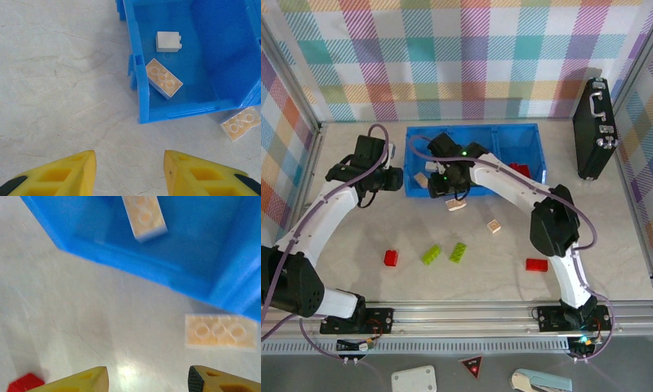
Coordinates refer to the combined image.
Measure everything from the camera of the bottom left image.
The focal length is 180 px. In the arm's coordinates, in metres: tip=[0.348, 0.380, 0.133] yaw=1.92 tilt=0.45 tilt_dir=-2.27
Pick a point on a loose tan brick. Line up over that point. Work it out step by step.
Loose tan brick: pixel (220, 331)
Where the gripper would land: (172, 330)
Offset right in the image ≈ 0.049 m
Offset up in the image ≈ 0.006 m
Image right, in the arm's axes = (cos(yaw), sin(yaw)) = (cos(1.92), sin(1.92)) = (-0.342, 0.940)
Image up, in the arm's axes = (-sin(yaw), cos(yaw)) = (-0.940, -0.342)
Move = offset right × image right + offset up × image up = 0.049 × (-0.342, 0.940) + 0.006 × (-0.940, -0.342) = (-0.022, 0.044) m
Target = tip + move = (0.348, 0.380) + (-0.022, 0.044) = (0.326, 0.424) m
Distance to move = √((-0.022)² + 0.044²) = 0.049 m
Lined up already (within 0.02 m)? 0.049 ≥ 0.02, so no
